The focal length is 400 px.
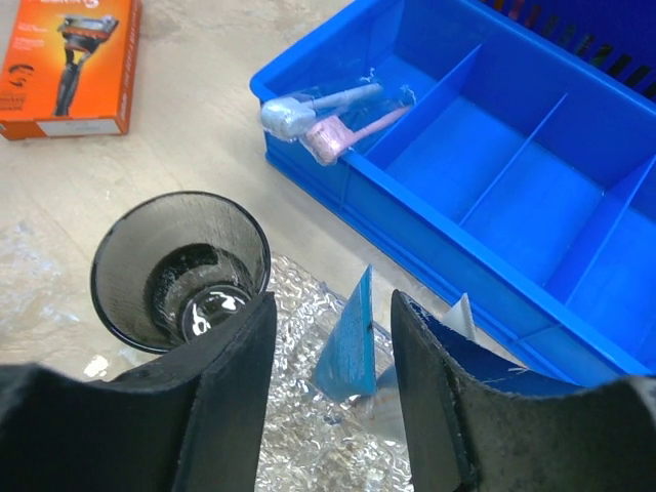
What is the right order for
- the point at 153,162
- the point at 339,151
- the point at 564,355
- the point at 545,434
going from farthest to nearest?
1. the point at 153,162
2. the point at 564,355
3. the point at 339,151
4. the point at 545,434

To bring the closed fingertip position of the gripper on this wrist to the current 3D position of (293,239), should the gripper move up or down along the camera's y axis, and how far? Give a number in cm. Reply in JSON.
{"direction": "up", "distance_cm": 2.8}

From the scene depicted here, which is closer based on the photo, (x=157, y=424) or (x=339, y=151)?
(x=157, y=424)

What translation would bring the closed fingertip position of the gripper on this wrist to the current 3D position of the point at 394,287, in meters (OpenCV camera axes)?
(0.046, 0.009, 0.163)

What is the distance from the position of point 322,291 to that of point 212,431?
0.233 m

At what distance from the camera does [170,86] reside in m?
0.377

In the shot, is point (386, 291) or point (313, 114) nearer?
point (313, 114)

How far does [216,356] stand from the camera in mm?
86

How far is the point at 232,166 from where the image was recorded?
34.6 cm

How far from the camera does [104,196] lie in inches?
12.81

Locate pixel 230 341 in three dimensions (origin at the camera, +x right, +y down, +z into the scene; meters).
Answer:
(-0.025, 0.021, 0.095)

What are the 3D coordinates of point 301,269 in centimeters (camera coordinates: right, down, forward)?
(-2.6, 1.3, 31.2)

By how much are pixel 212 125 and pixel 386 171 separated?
162 millimetres

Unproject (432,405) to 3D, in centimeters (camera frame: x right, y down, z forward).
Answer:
(2.0, 3.2, 8.4)

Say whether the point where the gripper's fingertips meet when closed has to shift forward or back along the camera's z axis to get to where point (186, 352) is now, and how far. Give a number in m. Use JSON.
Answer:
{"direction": "back", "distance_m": 0.061}

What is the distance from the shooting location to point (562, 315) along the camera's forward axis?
0.224 meters

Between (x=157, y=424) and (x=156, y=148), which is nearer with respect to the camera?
(x=157, y=424)

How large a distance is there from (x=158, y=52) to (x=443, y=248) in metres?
0.339

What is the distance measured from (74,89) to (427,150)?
1.013 feet

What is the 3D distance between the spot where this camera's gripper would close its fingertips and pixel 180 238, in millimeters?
116

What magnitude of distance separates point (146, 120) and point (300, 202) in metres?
0.162

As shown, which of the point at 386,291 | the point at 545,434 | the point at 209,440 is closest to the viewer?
the point at 545,434

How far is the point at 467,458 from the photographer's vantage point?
0.212 ft

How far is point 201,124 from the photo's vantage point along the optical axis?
36.2 centimetres

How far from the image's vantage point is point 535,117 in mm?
354

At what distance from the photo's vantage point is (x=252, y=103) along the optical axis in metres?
0.376

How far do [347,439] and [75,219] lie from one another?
0.265 meters
